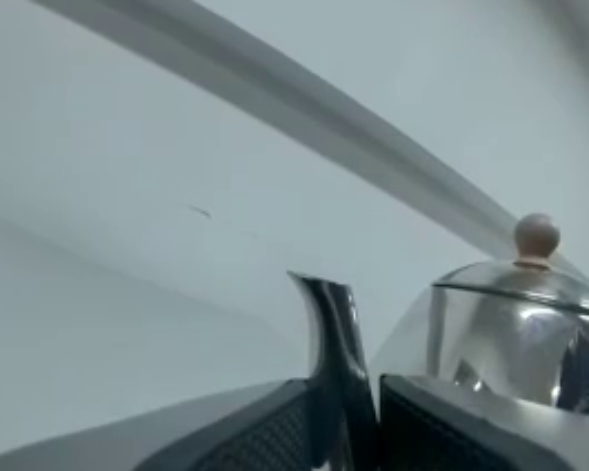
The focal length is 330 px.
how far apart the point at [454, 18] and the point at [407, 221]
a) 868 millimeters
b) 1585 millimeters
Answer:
a
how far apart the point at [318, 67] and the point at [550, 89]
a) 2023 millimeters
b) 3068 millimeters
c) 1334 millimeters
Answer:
c
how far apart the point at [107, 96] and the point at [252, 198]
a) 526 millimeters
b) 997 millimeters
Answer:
a
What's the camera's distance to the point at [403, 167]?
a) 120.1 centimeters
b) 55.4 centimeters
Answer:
a
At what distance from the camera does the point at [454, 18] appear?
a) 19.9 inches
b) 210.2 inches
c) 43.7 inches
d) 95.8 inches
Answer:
c
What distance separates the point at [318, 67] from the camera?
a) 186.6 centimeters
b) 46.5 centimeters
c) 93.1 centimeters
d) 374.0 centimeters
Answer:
c
